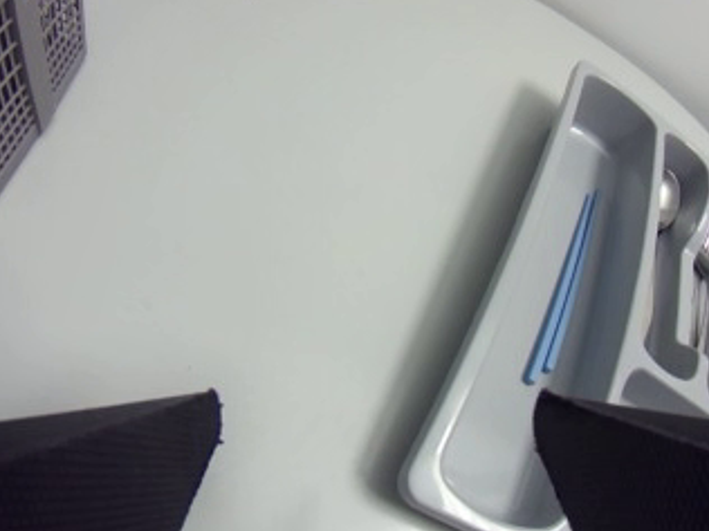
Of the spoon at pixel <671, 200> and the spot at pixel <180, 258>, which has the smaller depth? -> spot at pixel <180, 258>
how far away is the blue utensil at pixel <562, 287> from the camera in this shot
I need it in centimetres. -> 31.2
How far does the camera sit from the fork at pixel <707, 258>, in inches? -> 14.6
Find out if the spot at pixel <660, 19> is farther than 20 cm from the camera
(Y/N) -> Y
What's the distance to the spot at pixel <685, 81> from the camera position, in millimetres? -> 532
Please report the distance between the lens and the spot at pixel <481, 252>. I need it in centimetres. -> 31.5
